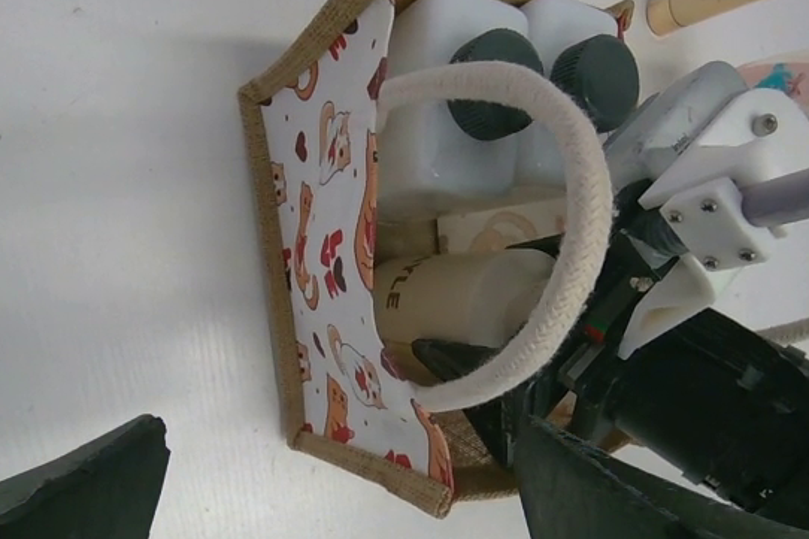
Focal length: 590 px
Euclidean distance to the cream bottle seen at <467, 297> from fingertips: 14 cm
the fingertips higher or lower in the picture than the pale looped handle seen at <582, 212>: lower
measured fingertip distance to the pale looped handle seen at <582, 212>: 8 cm
